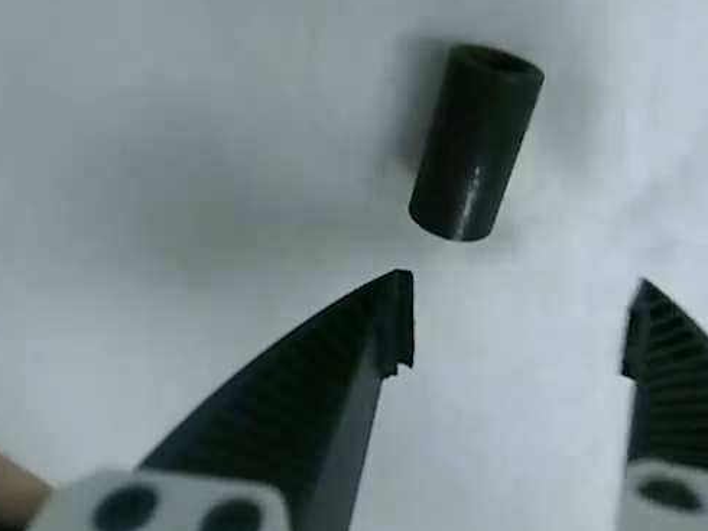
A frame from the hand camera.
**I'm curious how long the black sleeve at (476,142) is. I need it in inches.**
1.6 in.

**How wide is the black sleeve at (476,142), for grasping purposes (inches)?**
0.8 in.

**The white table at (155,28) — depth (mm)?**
142 mm.

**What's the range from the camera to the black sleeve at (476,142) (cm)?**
13.4 cm.

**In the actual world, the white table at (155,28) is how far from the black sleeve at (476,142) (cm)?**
7.4 cm.

